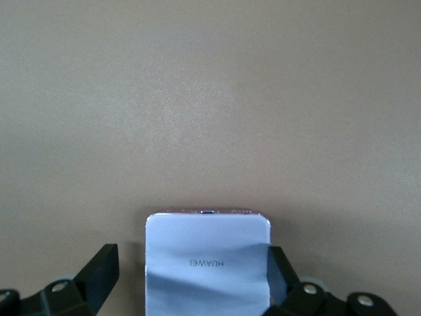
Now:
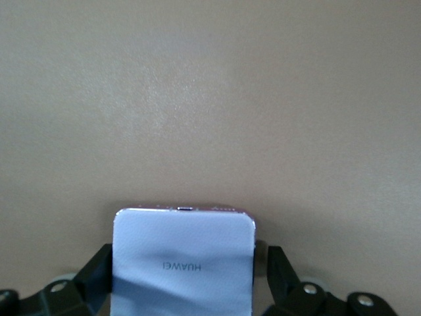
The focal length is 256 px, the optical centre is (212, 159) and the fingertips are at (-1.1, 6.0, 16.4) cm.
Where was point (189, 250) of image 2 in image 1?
[213, 249]
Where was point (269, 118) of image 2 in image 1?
[274, 124]
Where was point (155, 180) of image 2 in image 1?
[176, 188]
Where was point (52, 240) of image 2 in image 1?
[94, 247]
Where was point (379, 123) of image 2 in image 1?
[380, 118]
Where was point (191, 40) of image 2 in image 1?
[197, 61]
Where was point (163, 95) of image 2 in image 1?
[177, 113]
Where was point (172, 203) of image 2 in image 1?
[194, 207]
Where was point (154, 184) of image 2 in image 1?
[176, 191]
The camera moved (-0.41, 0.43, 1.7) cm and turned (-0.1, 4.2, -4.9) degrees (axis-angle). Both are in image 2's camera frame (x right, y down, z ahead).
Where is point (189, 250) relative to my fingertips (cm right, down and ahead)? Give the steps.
In image 1: (213, 249)
Lens distortion: small
With the camera's turn undone = (213, 249) rotated by (0.1, -4.2, 4.9) degrees = (187, 248)
Shift in x = 187 - 189 = -2 px, too small to triangulate
Estimated depth ≈ 12.9 cm
Right of the camera = (x - centre x) * depth / focal length = (189 - 212) * 12.9 / 256 = -1.2 cm
Down from the camera = (y - centre y) * depth / focal length = (250 - 159) * 12.9 / 256 = 4.6 cm
Offset = (right, down, depth) - fingertips = (-1.2, 4.6, 12.9) - (-1.1, 6.0, 16.4) = (-0.1, -1.4, -3.5) cm
Between the fingers? maybe
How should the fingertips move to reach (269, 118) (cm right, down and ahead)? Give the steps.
In image 1: (274, 124)
Lens distortion: small
With the camera's turn undone = (274, 124) rotated by (0.1, -4.2, 4.9) degrees = (257, 129)
Shift in x = 257 - 269 = -12 px
Pixels from centre = 257 - 212 = 45 px
Depth = (focal length * move right - pixels from centre * move ahead) / shift = (256 * (-0.41) - 45 * 1.7) / (-12) = (-104.96 - 76.5) / (-12) = -181.46 / (-12) = 15.1 cm
Right of the camera = (x - centre x) * depth / focal length = (269 - 212) * 15.1 / 256 = 3.4 cm
Down from the camera = (y - centre y) * depth / focal length = (118 - 159) * 15.1 / 256 = -2.4 cm
Offset = (right, down, depth) - fingertips = (3.4, -2.4, 15.1) - (-1.1, 6.0, 16.4) = (4.5, -8.4, -1.3) cm
Between the fingers? no
